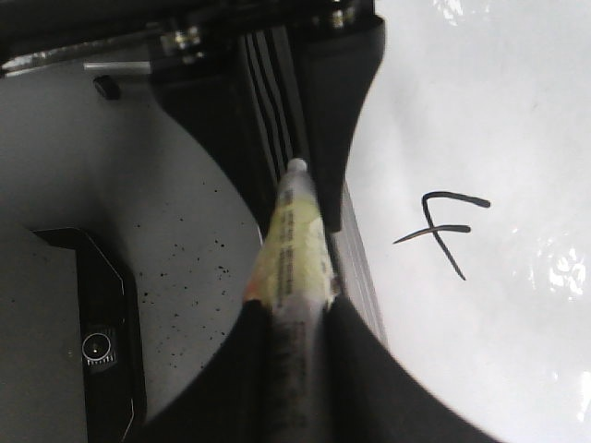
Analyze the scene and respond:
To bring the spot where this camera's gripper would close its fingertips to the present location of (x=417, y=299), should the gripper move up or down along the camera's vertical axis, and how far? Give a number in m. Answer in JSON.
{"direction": "down", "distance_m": 0.021}

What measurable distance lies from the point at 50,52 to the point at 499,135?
0.225 m

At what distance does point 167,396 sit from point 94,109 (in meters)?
0.737

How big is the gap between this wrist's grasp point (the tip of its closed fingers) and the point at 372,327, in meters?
0.181

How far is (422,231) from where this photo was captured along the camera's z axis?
27.7cm

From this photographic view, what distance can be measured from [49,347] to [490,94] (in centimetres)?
70.8

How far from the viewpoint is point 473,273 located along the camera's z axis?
10.12 inches

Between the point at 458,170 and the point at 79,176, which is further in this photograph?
the point at 79,176

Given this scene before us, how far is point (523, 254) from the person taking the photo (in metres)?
0.243

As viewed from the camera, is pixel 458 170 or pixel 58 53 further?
pixel 458 170

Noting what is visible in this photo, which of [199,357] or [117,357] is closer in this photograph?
[117,357]

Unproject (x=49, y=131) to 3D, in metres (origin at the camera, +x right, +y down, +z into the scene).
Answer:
(-0.622, -0.200, 1.136)

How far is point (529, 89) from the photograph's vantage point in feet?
0.819

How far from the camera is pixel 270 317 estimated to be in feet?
0.338

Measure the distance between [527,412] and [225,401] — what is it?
0.220m

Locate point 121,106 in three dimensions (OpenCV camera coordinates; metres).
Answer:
(-0.469, -0.278, 1.201)

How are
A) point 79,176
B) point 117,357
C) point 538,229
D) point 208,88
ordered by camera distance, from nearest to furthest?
point 208,88
point 538,229
point 117,357
point 79,176

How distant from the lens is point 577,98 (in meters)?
0.236

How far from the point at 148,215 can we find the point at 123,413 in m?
0.456

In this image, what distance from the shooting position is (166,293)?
105.9 centimetres

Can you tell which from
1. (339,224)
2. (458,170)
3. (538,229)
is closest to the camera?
(339,224)

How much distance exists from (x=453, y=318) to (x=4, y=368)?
57.5cm

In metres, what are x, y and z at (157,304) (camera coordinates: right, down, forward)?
(-0.327, 0.213, 1.046)

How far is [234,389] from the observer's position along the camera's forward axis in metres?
0.075

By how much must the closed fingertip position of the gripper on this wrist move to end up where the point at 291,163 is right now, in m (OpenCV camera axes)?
(-0.004, -0.050, 0.052)

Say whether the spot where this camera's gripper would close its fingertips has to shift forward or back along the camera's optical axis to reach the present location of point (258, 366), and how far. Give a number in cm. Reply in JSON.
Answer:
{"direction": "back", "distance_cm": 3.4}

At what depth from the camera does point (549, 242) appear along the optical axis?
0.236 meters
